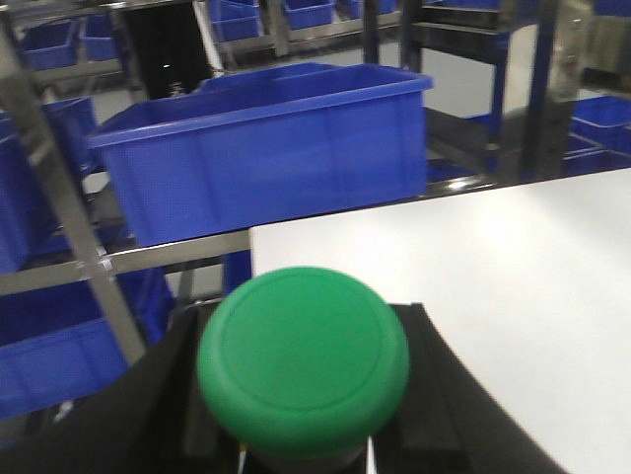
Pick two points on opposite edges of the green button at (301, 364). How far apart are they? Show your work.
Real size ≈ 3.5 cm
Endpoints: (223, 300), (380, 429)
Apparent size = √((380 - 223)² + (429 - 300)²) = 203 px
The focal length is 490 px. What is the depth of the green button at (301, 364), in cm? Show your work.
Distance = focal length × real size / apparent size = 490 × 3.5 / 203 = 8.4 cm
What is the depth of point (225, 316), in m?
0.09
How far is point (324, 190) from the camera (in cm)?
70.8
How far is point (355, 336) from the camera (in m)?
0.08
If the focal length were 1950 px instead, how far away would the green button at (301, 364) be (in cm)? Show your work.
Distance = focal length × real size / apparent size = 1950 × 3.5 / 203 = 33.6 cm
